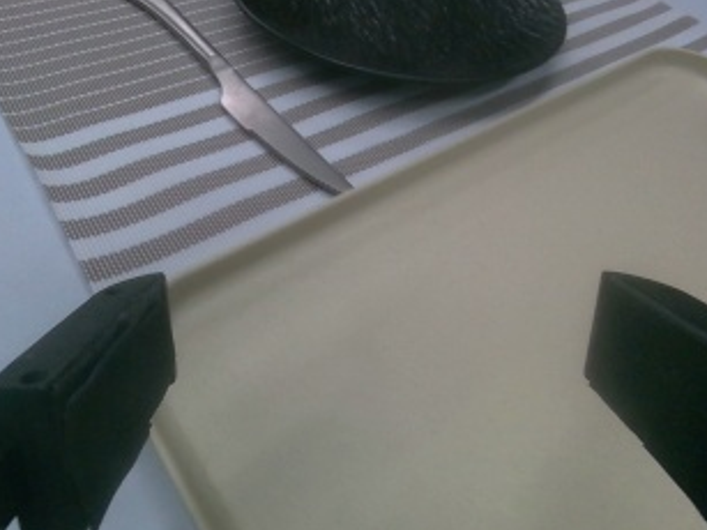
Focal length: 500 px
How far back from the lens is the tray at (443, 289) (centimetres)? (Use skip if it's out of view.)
The z-distance from the camera to the tray at (443, 289) is 20.1 cm.
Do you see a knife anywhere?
Yes
